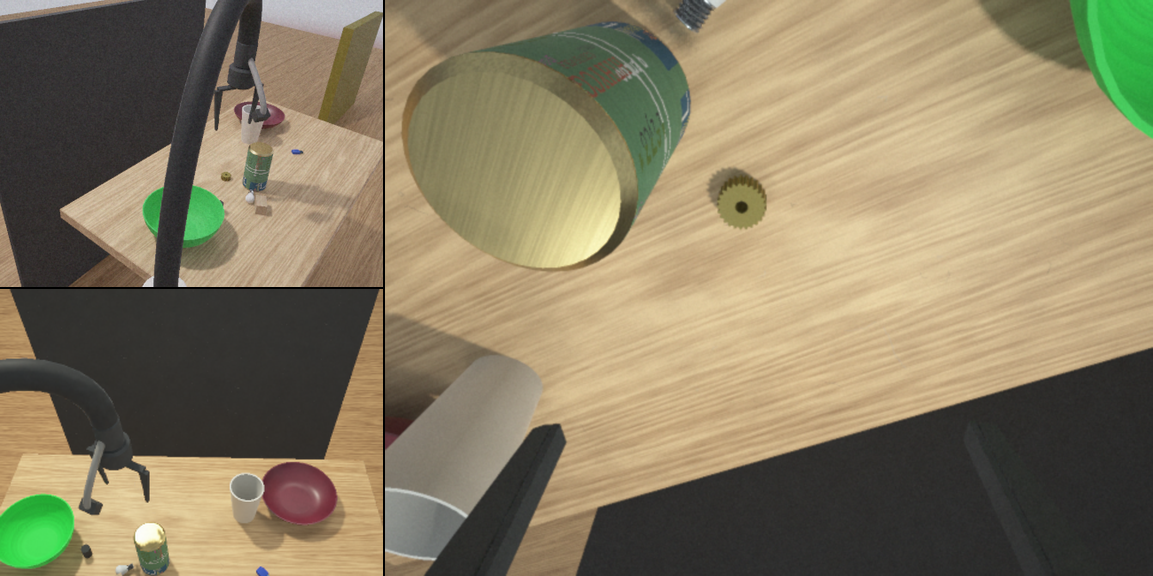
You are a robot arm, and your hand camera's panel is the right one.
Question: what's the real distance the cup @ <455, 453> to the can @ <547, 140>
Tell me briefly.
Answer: The cup @ <455, 453> and the can @ <547, 140> are 8.9 inches apart.

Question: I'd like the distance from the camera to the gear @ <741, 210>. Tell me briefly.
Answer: From the lens, the gear @ <741, 210> is about 10.0 inches away.

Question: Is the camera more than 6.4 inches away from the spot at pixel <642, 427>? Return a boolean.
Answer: True

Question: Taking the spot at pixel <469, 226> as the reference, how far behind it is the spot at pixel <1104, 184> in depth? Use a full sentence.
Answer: The additional distance from the camera to the spot at pixel <1104, 184>, beyond the spot at pixel <469, 226>, is 4.8 inches.

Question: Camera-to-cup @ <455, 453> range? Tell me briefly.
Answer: The cup @ <455, 453> lies at roughly 10.2 inches from the camera.

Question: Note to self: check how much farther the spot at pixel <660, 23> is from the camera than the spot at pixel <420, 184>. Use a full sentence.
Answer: Relative to the spot at pixel <420, 184>, the spot at pixel <660, 23> is further back by 3.3 inches.

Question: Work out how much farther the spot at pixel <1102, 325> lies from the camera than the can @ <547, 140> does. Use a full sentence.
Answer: The camera's distance to the spot at pixel <1102, 325> is greater than its distance to the can @ <547, 140> by 7.6 inches.

